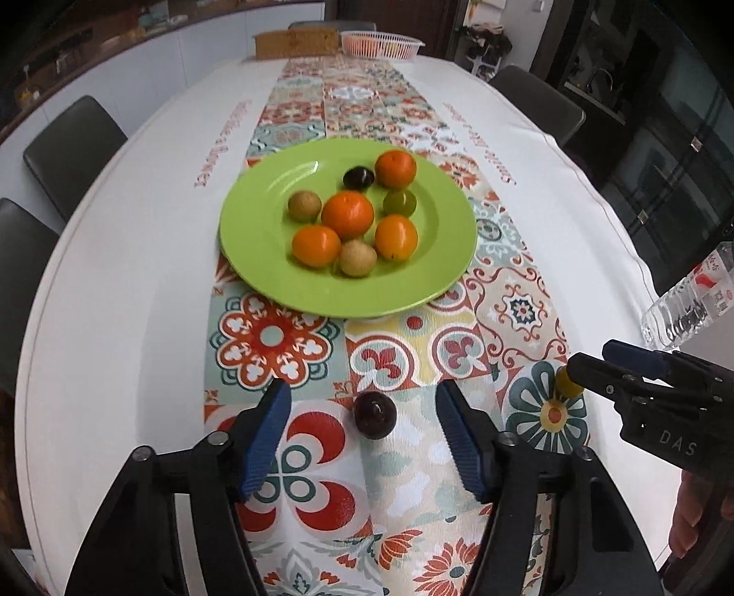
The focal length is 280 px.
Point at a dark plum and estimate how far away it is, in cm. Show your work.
Position in the image: (374, 414)
Edges: (353, 415), (397, 415)
Size in the image = 397 - 353 = 44 px
Actual size ≈ 2.4 cm
Distance = focal length · actual size / size in the image = 280 · 2.4 / 44 = 15.3 cm
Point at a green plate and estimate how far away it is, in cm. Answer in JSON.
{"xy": [257, 256], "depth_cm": 19.4}
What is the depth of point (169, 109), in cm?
38.6
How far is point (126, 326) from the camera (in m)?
0.174
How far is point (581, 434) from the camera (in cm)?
16.5
